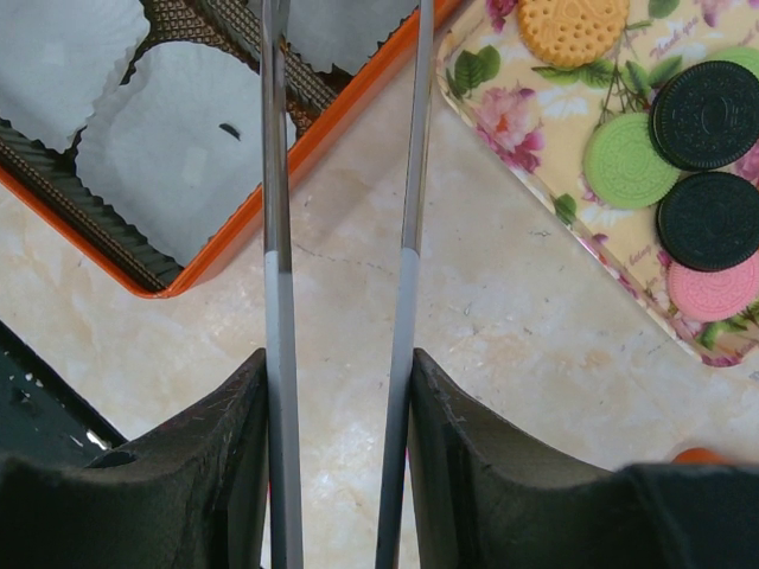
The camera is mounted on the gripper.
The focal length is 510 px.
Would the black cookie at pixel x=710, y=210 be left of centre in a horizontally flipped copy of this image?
Yes.
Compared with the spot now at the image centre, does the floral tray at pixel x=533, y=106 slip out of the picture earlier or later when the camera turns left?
Earlier.
